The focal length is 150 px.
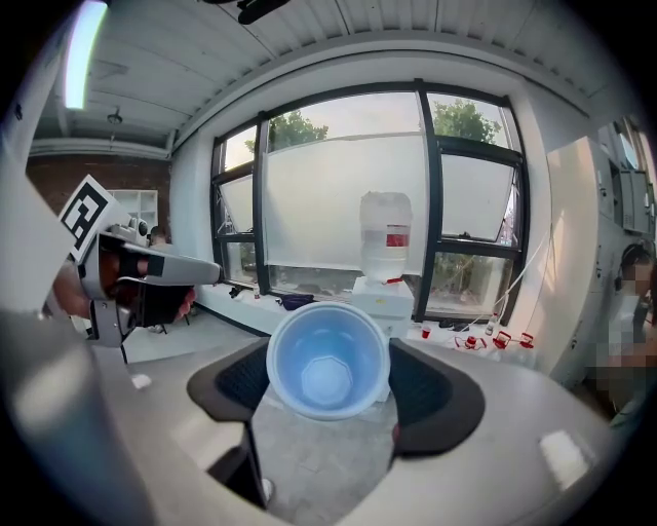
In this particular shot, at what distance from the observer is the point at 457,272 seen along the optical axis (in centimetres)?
116.8

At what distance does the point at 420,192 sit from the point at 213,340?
98.03 inches

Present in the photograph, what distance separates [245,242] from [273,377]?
205.1cm

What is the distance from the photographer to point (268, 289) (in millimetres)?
1756

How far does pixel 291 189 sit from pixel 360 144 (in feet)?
2.582

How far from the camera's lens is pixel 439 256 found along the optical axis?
1179 mm

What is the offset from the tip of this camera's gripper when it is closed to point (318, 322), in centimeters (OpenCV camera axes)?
(0.1, -1.3, -0.7)

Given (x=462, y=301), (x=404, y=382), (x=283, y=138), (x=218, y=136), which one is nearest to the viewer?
(x=404, y=382)

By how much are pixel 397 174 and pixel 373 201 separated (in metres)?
0.717

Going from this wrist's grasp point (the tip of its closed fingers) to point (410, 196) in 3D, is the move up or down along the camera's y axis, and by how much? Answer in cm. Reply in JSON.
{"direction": "up", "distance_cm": 58.6}

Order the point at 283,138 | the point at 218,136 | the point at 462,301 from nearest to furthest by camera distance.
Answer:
the point at 462,301 < the point at 283,138 < the point at 218,136

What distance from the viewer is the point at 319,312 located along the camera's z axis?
0.324ft

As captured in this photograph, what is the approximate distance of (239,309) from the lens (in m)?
1.556

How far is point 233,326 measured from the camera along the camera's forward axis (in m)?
1.667

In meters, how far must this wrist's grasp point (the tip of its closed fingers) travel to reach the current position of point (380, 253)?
0.639

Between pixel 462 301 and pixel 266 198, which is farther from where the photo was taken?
pixel 266 198

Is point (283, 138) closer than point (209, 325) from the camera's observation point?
Yes

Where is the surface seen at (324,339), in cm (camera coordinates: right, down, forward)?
(-0.2, 5.3, 10.0)

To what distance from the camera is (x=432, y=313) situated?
1196 millimetres

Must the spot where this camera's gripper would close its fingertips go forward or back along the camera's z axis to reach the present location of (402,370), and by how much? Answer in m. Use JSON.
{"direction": "back", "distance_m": 0.042}

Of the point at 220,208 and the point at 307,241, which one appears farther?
the point at 220,208

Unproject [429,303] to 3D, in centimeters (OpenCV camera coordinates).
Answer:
(97.3, 39.1, 129.9)

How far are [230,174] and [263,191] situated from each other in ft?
2.000

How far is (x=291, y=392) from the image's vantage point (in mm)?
68

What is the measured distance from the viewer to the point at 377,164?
3.767 feet

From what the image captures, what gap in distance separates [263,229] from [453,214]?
1838mm

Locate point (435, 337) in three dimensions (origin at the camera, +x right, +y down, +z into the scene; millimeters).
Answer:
(826, 572, 976)
